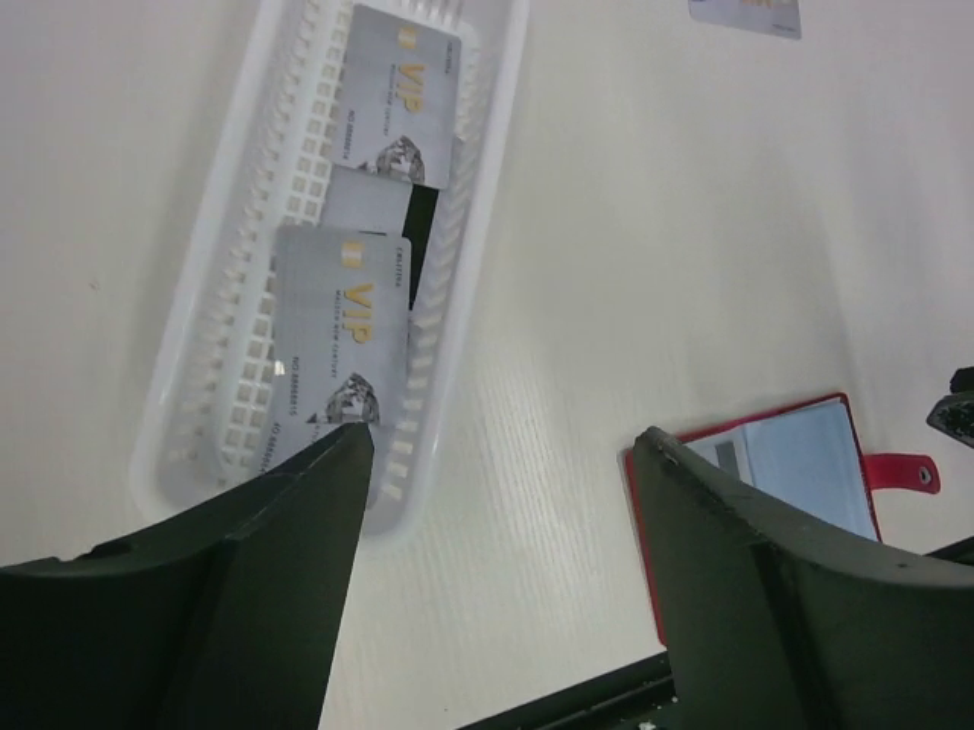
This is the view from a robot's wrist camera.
With pixel columns counted from the left edge, is the centre column minus the white slotted tray at (210, 387)'s column positive or negative? positive
If the gripper moved left, as seen from its wrist camera, would that carry it toward the grey credit card at (401, 75)? yes
